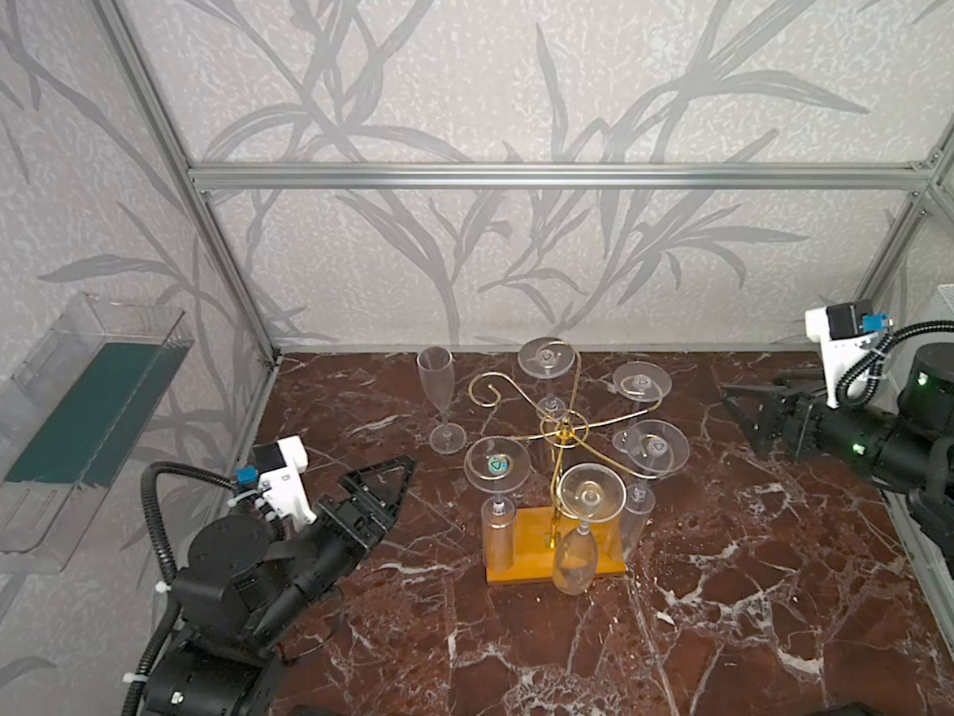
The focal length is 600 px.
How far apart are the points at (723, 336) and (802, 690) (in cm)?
70.2
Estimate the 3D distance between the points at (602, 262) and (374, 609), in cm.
72.0
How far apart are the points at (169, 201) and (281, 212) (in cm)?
16.7
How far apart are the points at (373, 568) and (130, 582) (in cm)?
33.9
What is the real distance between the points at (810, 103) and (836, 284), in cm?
38.6
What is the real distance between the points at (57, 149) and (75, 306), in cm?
19.0
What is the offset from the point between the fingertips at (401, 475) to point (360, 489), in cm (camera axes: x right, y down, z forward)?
-1.7, 0.2, -9.2
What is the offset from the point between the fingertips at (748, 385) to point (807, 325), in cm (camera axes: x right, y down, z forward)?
2.2, -5.3, -8.8
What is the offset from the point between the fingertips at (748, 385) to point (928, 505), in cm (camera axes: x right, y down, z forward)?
6.2, 9.3, -19.3
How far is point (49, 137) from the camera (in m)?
0.715
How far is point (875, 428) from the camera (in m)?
0.511
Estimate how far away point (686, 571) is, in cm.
93.6
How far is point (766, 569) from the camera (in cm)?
94.0
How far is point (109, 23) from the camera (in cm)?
77.7
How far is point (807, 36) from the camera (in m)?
0.836
